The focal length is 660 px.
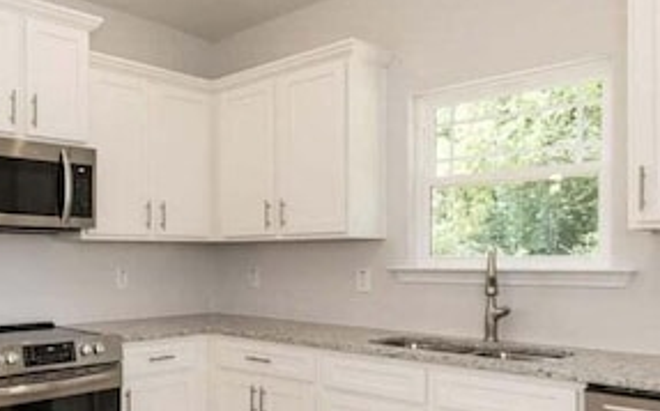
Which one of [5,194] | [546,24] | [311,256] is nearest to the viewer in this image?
[5,194]

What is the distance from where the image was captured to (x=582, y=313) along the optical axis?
3.11 meters

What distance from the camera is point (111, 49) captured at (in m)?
3.91

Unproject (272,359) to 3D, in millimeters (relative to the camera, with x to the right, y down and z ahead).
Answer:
(-308, 784, 3331)

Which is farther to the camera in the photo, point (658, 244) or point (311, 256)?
point (311, 256)

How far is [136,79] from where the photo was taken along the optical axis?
3.64 m

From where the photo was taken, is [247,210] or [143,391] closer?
[143,391]

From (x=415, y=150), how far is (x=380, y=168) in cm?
20

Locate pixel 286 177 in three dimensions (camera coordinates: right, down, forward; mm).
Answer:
(-268, -151, 3722)

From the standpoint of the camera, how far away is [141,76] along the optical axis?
3.67 m

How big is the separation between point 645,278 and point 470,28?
55.4 inches

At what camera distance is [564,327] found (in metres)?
3.15

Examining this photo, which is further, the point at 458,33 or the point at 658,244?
the point at 458,33

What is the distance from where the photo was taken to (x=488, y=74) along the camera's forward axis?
3456 millimetres

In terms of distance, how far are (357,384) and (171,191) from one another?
158 centimetres

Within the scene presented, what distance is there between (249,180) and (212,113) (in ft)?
1.76

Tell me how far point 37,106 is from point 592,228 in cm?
259

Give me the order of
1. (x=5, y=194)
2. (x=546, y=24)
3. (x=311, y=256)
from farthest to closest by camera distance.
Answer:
(x=311, y=256) → (x=546, y=24) → (x=5, y=194)

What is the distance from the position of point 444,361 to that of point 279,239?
4.30ft

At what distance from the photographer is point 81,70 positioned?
10.5 ft

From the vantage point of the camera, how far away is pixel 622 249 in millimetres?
3065

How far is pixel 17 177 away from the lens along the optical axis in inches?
112

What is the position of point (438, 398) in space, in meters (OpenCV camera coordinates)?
(0.41, 0.79, 2.80)
